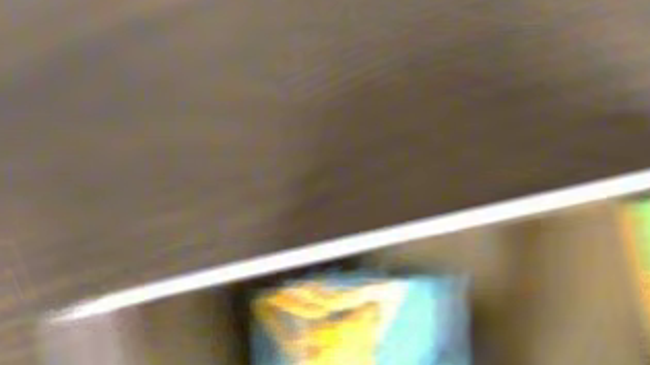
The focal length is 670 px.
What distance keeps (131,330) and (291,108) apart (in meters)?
0.102

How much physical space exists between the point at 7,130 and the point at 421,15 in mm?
163

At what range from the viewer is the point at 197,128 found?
0.251 meters

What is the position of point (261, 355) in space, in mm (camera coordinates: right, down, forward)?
(-15, 41, 161)

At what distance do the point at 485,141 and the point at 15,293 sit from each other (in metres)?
0.183

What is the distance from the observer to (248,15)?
0.818 feet

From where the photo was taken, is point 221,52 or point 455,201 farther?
point 221,52

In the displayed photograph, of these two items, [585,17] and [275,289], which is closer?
[275,289]

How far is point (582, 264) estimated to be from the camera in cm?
21.0

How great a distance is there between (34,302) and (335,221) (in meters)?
0.119

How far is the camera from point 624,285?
0.674ft

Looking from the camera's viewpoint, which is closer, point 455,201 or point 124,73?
point 455,201

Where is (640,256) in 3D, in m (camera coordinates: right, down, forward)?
(0.099, 0.023, 0.199)

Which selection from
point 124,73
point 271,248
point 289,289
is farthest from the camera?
point 124,73

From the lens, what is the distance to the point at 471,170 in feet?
0.734

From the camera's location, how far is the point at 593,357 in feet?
0.677

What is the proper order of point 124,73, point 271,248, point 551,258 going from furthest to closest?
point 124,73 > point 271,248 > point 551,258

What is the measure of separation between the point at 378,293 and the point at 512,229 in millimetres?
73

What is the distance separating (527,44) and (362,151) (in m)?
0.067

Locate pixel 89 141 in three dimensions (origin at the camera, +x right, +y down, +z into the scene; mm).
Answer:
(-86, -15, 262)

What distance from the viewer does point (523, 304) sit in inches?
8.42

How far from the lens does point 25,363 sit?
0.261 meters

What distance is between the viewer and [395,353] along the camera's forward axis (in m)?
0.163
